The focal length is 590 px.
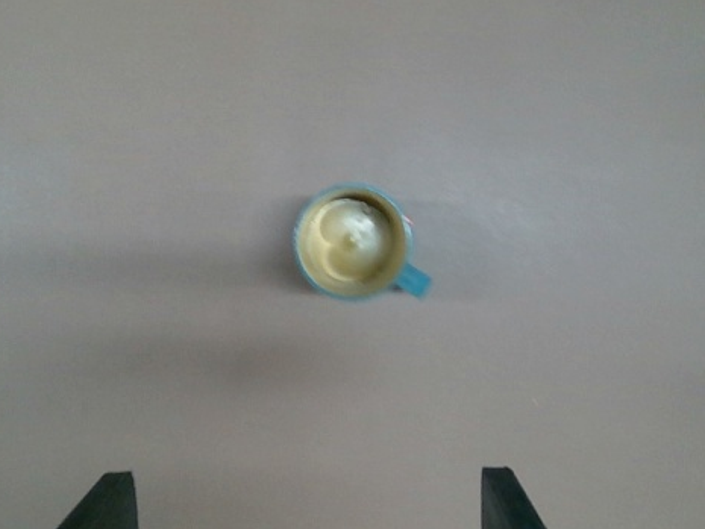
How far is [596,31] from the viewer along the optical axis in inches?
19.66

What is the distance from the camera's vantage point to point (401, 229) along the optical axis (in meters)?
0.46

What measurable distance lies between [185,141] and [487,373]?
0.33m

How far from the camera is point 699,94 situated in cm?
50.2

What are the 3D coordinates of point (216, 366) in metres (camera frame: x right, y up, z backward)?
(-0.119, -0.089, -0.512)

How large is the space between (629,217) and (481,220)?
12.9 cm

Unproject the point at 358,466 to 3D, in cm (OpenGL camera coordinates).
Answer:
(0.5, -17.8, -51.6)

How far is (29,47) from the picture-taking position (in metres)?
0.50

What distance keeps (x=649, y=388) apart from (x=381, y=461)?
244 millimetres

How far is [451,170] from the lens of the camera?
1.655ft

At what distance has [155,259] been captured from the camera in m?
0.51

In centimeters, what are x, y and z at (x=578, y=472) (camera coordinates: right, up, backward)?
(20.0, -18.4, -51.7)

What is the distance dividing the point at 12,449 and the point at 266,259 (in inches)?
11.14

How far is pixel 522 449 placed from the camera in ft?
1.69

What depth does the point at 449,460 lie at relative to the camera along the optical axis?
51.6 centimetres

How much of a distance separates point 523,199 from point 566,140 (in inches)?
2.45

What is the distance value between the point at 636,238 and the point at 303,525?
1.262ft

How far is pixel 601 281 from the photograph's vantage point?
20.05 inches
